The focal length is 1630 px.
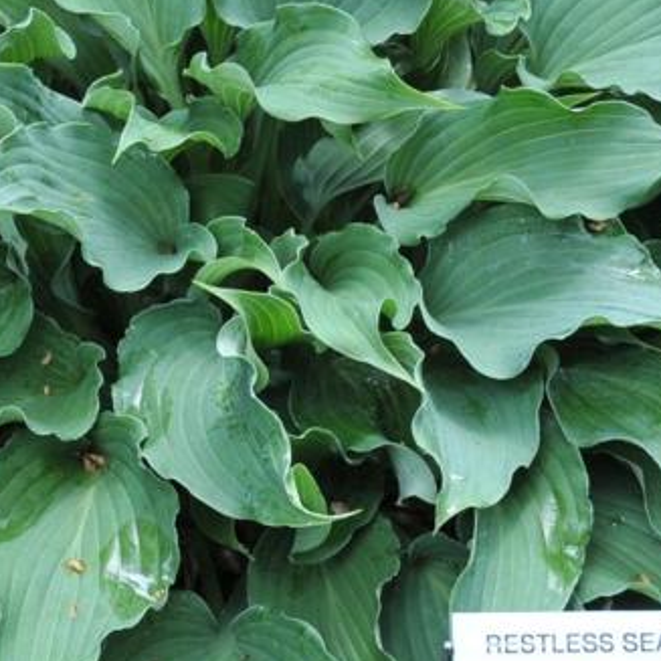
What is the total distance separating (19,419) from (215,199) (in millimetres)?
515

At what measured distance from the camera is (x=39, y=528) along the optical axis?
2.33m

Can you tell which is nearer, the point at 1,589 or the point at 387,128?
the point at 1,589

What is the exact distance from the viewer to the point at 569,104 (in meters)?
2.57

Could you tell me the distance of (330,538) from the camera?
2.49 metres

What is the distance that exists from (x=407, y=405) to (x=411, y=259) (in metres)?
0.28

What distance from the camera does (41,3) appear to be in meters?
2.82

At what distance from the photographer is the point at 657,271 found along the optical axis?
7.96ft

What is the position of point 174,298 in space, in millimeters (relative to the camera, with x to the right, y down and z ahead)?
(-250, -52, 2625)

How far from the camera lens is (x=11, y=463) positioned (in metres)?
2.41

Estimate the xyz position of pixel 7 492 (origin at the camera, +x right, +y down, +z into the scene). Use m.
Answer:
(-0.47, 0.24, 2.38)

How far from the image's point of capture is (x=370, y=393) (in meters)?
2.54

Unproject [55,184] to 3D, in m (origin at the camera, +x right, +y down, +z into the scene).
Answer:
(-0.41, -0.22, 2.43)

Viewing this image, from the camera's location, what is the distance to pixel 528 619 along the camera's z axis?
7.30 feet

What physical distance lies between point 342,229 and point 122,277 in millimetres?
371

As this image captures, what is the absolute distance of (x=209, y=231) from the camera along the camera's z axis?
2514 millimetres

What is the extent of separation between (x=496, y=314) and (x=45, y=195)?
697 millimetres

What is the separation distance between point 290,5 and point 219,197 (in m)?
0.35

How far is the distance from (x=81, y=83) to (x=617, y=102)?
0.96 metres
